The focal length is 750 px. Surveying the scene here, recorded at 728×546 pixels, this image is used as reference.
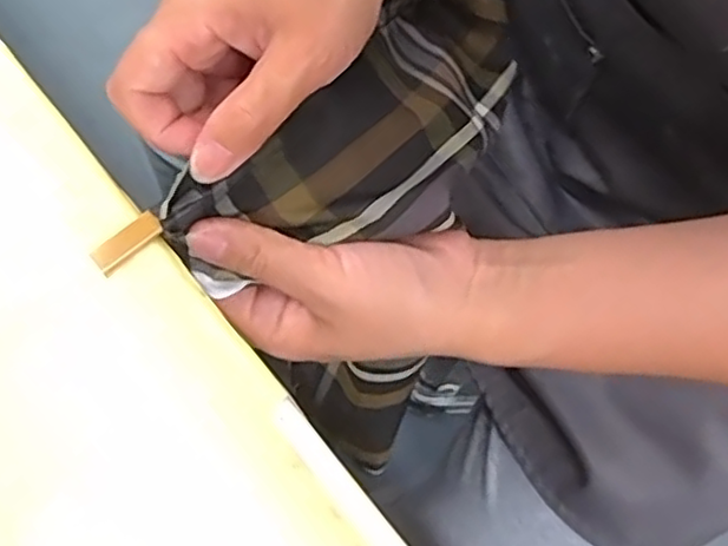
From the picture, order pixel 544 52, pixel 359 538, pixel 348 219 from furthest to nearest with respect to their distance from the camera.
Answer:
1. pixel 544 52
2. pixel 348 219
3. pixel 359 538

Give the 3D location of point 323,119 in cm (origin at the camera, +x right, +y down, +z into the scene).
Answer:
(-1.6, -6.0, 28.8)

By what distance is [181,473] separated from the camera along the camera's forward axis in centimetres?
23.7

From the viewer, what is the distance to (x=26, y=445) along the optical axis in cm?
23.7

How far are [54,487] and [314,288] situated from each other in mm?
110

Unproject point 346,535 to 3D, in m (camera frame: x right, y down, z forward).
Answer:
(-0.006, 0.078, 0.232)

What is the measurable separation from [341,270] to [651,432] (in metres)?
0.240

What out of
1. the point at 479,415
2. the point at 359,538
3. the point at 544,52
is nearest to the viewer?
the point at 359,538

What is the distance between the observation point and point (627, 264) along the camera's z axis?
0.303 metres

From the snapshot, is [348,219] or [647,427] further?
[647,427]

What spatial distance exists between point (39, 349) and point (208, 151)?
0.088 meters

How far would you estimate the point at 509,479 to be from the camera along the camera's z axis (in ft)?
1.529

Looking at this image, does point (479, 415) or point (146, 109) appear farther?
point (479, 415)

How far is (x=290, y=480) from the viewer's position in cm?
23.7

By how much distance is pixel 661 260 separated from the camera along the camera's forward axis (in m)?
0.305

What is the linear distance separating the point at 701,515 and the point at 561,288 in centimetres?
22.1

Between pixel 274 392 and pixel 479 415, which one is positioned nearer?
pixel 274 392

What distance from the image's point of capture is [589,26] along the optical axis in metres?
0.379

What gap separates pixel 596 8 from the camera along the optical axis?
0.371 m

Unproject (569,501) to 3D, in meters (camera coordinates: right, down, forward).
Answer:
(0.112, 0.126, 0.442)

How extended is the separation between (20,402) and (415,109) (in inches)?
7.23

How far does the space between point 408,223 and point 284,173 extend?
5.1 centimetres

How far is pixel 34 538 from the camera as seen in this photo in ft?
0.745
